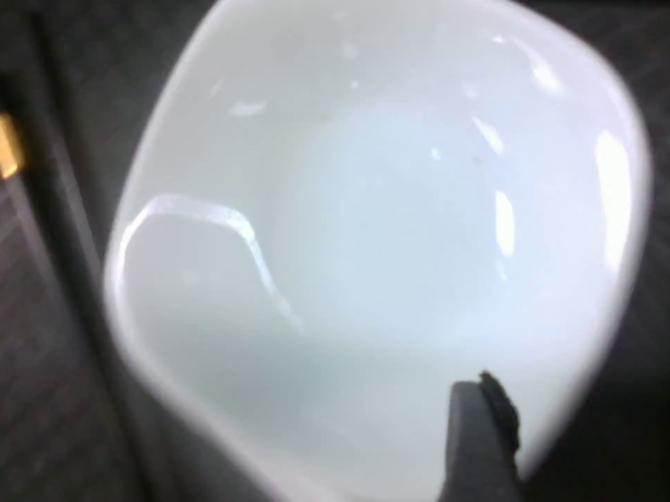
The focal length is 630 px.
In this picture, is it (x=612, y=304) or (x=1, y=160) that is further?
(x=1, y=160)

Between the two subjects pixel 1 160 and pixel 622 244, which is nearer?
pixel 622 244

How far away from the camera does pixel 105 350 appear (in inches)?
8.17

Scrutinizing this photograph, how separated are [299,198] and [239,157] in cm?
2.2

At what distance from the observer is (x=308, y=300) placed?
187mm

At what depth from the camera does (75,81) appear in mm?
215

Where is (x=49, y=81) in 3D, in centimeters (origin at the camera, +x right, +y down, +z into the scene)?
(-9.5, -5.7, 21.7)

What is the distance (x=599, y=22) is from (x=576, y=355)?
9.2 cm

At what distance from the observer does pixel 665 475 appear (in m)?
0.164

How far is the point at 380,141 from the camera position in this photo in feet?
0.605

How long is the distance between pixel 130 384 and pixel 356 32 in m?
0.129

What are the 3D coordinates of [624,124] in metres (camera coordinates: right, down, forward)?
(0.076, -0.033, 0.164)

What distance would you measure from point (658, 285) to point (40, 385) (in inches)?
7.59

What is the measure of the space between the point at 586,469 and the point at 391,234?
8.3cm

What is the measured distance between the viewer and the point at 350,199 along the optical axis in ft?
0.612

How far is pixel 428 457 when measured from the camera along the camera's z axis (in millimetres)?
162

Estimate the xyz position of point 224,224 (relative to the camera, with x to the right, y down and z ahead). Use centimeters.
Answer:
(-3.3, -0.8, 19.2)

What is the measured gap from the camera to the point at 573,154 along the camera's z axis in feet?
0.556

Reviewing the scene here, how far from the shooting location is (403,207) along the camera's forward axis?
0.183 m

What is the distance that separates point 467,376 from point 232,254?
7.7cm
